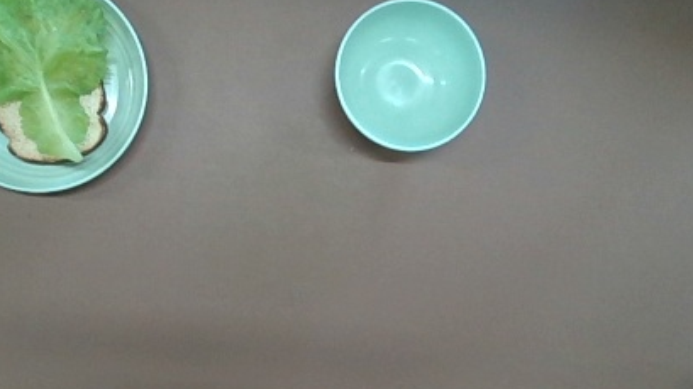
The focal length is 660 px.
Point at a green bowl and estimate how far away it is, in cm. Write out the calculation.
Position in the image: (410, 58)
Endpoints: (336, 75), (485, 75)
Size in pixels = 485 - 336 = 149 px
Actual size ~ 13.4 cm
Distance from the camera = focal length * actual size / size in pixels = 660 * 13.4 / 149 = 59.4 cm
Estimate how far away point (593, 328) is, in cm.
65.4
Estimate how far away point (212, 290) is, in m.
0.633
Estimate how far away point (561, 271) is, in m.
0.649
